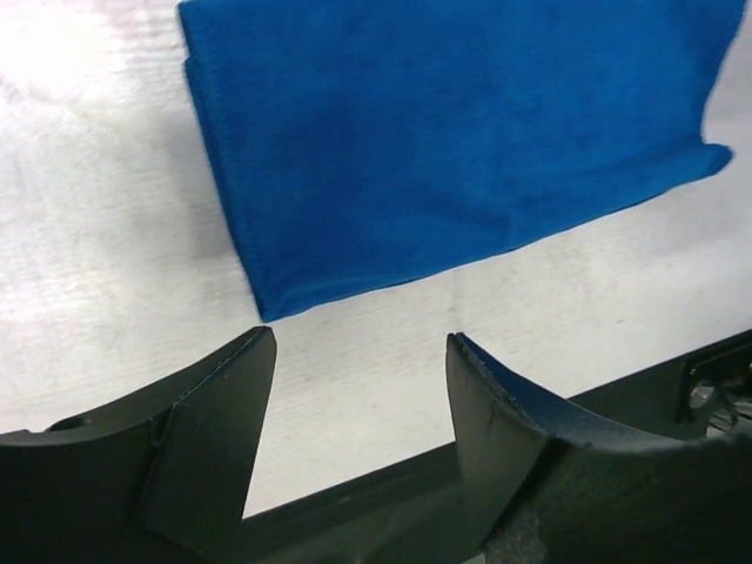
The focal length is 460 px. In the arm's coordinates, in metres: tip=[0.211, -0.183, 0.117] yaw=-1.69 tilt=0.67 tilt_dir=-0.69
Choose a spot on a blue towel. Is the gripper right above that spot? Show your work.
Blue towel: at (395, 141)
Where the gripper would land: (290, 261)
Gap right in the picture: about 0.055 m
Gap up in the picture: about 0.058 m
Picture right, in the arm's axes = (cos(yaw), sin(yaw)) = (cos(-1.69), sin(-1.69)) = (-0.119, -0.993)
Picture up, in the arm's axes = (-sin(yaw), cos(yaw)) = (0.993, -0.119)
Move = gap right * picture right + gap up * picture up = 0.055 * (-0.119, -0.993) + 0.058 * (0.993, -0.119) = (0.051, -0.062) m
New position = tip + move = (0.211, -0.183) + (0.051, -0.062) = (0.262, -0.245) m
Distance to move = sqrt(0.051^2 + (-0.062)^2) = 0.080 m
Lined up (within 0.02 m)? 0.080 >= 0.02, so no
